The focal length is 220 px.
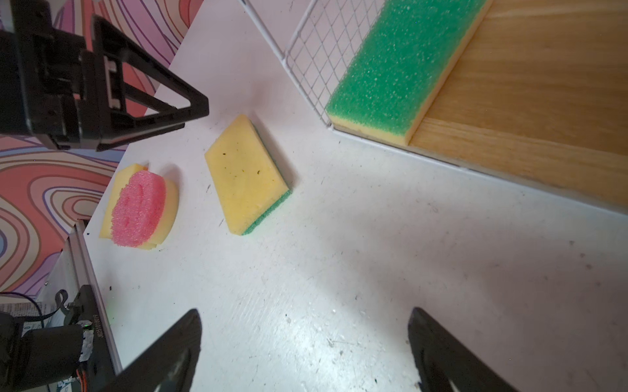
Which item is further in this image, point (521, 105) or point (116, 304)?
point (116, 304)

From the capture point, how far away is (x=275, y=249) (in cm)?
20.7

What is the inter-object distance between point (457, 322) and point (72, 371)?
18.03 inches

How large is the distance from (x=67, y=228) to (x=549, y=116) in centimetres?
77.6

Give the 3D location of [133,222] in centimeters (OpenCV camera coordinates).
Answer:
(-22.1, 3.3, 28.6)

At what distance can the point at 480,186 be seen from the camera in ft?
0.459

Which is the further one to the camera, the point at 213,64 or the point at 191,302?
the point at 213,64

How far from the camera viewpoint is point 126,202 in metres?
0.314

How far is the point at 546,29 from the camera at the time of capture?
0.135 meters

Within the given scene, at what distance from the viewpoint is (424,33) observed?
156 millimetres

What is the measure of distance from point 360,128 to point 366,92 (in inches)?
0.98

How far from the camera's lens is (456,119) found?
0.147 m

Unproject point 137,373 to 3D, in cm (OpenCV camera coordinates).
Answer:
(-4.8, 4.8, 6.3)

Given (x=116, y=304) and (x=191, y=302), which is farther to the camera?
(x=116, y=304)

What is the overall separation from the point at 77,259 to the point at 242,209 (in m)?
0.463

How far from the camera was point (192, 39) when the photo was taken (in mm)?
461

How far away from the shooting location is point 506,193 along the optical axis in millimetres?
133

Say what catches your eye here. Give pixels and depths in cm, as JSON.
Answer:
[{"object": "green-backed sponge", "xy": [245, 172], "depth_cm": 23.3}, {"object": "green sponge", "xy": [397, 64], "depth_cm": 15.9}]
